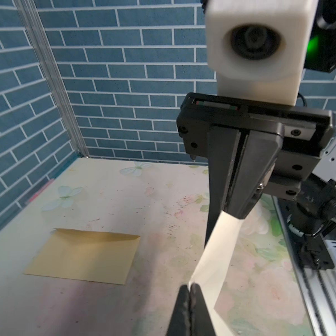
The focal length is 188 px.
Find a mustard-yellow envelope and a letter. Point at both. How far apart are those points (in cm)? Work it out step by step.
Mustard-yellow envelope: pixel (84, 255), depth: about 42.7 cm
Letter: pixel (217, 247), depth: about 10.8 cm
Difference in the image plane: about 27.9 cm
Depth difference = 42.7 - 10.8 = 31.9 cm
Total distance = sqrt(difference in the image plane^2 + depth difference^2) = sqrt(27.9^2 + 31.9^2) = 42.4 cm
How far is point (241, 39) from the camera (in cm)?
7.5
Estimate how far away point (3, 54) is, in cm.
49.0
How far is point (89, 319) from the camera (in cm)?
33.4
